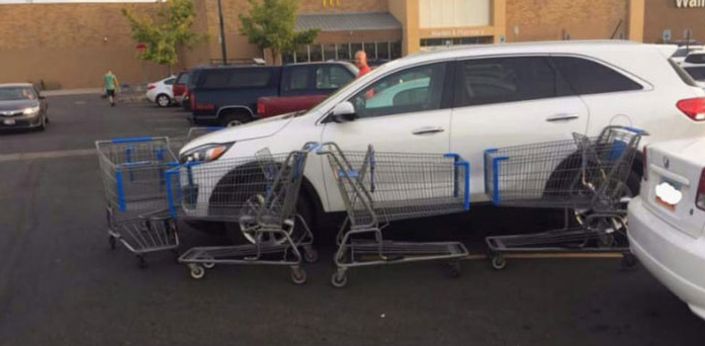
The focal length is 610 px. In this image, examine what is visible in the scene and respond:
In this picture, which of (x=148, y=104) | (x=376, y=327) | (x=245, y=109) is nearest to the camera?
(x=376, y=327)

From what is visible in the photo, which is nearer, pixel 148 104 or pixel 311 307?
pixel 311 307

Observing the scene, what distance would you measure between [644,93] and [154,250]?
4.76m

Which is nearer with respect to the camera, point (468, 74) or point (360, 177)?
point (360, 177)

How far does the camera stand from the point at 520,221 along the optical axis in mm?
6679

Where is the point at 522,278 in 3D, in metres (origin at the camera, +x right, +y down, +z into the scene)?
(1.41, 0.88, 5.09)

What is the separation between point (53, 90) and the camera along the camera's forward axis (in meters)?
49.3

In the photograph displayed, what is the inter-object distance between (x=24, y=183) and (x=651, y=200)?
31.6 feet

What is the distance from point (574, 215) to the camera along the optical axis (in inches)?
232

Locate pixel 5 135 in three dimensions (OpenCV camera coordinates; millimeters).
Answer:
(-10319, -1128, 18027)

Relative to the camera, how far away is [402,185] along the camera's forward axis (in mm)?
5417

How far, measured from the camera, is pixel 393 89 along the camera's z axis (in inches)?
233

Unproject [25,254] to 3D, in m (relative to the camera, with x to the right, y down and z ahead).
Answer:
(-3.32, 0.83, 6.16)

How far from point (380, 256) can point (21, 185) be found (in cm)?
739

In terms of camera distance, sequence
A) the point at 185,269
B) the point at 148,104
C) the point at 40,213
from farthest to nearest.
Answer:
the point at 148,104
the point at 40,213
the point at 185,269

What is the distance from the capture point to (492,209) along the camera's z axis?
22.6 ft

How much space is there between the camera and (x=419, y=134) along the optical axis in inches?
223

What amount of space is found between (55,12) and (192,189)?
166 feet

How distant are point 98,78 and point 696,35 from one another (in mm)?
51609

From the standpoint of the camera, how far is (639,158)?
566 centimetres

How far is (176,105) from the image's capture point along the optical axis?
27.3m

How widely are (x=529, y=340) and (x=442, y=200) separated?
1589mm

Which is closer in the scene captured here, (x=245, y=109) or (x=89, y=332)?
(x=89, y=332)
